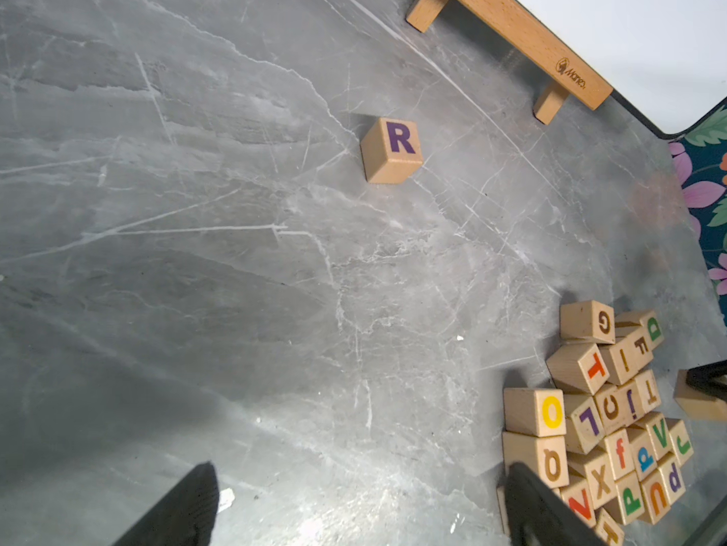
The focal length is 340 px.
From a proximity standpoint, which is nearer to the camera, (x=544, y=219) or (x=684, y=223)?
(x=544, y=219)

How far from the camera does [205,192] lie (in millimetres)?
195

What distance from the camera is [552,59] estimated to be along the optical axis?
0.971ft

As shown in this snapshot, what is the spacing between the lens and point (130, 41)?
196mm

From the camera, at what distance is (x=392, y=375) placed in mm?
220

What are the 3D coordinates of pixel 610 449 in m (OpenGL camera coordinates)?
(0.189, -0.126, -0.254)

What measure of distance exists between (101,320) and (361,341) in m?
0.135

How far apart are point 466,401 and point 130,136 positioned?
0.255 metres

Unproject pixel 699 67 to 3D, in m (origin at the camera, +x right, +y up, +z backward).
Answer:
(0.303, 0.173, -0.311)

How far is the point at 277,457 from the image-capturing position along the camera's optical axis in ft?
0.591

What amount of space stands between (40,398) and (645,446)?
0.403m

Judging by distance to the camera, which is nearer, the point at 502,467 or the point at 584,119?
the point at 502,467

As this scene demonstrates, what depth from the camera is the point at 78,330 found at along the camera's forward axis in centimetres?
15.7

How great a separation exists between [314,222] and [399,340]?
0.092 meters

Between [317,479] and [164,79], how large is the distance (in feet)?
0.747

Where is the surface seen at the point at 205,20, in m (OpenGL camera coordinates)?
(-0.098, 0.146, -0.219)

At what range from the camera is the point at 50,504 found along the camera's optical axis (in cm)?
13.9

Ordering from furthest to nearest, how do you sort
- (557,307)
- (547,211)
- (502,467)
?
(547,211), (557,307), (502,467)

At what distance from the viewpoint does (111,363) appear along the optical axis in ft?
0.522

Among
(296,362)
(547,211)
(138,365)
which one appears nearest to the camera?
(138,365)

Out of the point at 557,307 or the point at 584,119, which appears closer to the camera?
the point at 557,307

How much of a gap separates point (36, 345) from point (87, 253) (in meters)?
0.043

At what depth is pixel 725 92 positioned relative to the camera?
0.323 m
